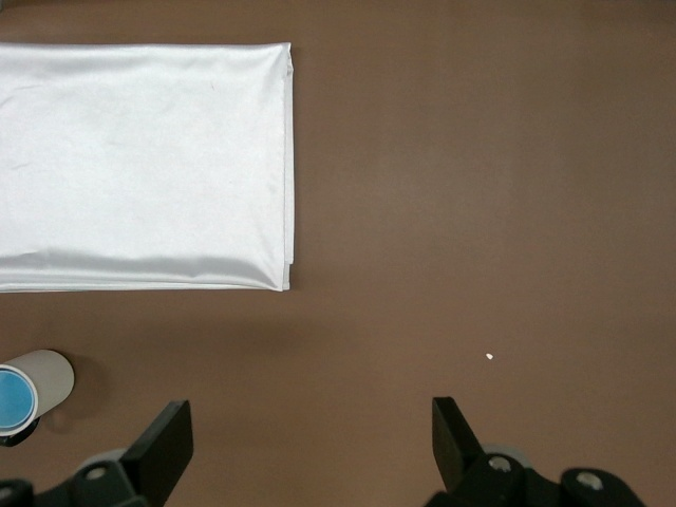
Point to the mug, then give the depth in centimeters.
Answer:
(49, 376), 55.9 centimeters

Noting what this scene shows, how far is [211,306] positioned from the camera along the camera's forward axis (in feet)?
1.984

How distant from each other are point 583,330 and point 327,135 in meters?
0.477

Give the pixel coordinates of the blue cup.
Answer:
(11, 402)

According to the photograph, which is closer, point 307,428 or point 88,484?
point 88,484

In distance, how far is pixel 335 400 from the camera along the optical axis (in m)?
0.613

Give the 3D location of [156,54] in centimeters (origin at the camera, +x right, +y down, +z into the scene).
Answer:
(-26.2, -28.7, 57.9)

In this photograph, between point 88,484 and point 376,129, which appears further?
point 376,129

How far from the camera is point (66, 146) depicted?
58.8cm

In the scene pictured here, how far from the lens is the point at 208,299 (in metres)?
0.604

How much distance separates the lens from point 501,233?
0.599 metres

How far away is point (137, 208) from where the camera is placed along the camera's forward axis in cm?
59.2

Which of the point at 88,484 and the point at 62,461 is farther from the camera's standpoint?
the point at 62,461

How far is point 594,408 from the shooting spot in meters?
0.614

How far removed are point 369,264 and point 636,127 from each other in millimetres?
438

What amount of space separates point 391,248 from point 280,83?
28.5 centimetres

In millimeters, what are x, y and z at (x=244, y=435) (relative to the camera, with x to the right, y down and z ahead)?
(-145, 273, 616)

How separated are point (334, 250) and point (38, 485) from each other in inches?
22.74

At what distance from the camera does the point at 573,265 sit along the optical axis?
602 mm
